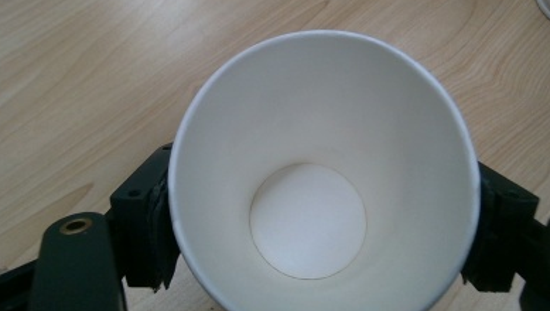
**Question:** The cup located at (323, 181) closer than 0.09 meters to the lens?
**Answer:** no

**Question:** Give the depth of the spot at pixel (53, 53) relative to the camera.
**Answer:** 0.183 meters

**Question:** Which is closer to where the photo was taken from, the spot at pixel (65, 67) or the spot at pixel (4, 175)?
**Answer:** the spot at pixel (4, 175)

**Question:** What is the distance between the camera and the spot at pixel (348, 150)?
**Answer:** 0.109 meters

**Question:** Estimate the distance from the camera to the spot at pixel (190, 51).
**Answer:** 0.183 meters

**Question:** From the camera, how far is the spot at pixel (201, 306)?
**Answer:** 0.132 meters

